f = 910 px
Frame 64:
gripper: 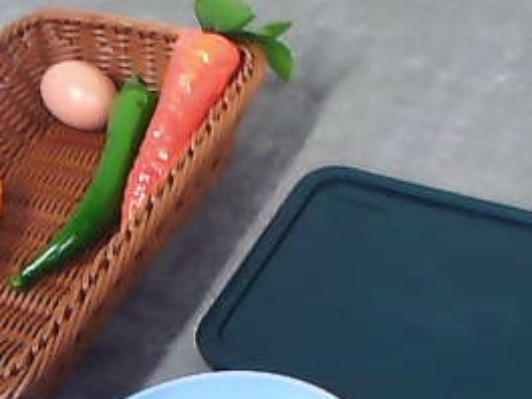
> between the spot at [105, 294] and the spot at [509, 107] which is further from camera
the spot at [509, 107]
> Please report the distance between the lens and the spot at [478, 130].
0.590 meters
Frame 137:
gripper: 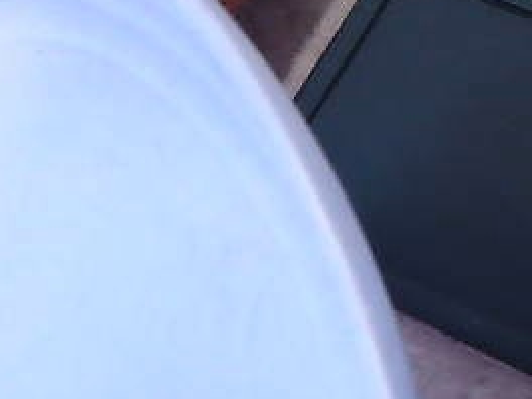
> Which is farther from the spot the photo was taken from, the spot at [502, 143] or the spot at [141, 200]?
the spot at [502, 143]
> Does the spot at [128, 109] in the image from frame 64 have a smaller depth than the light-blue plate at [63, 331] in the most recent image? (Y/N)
N
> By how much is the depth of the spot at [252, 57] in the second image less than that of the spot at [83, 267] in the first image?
0.451 meters
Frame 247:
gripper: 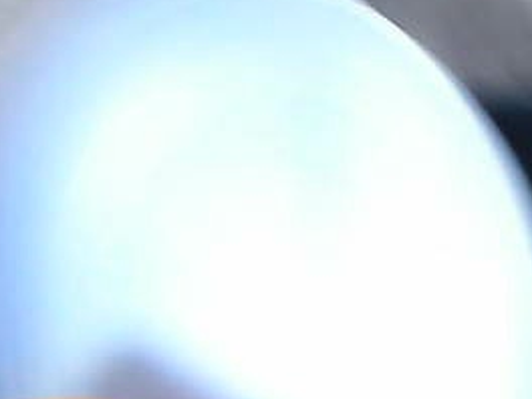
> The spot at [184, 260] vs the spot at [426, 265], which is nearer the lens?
the spot at [426, 265]
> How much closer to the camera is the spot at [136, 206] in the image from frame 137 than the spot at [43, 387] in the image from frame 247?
0.161 meters
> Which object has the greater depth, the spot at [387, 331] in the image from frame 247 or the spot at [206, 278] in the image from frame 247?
the spot at [206, 278] in the image from frame 247
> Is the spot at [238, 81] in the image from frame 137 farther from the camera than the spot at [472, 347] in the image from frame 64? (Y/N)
N
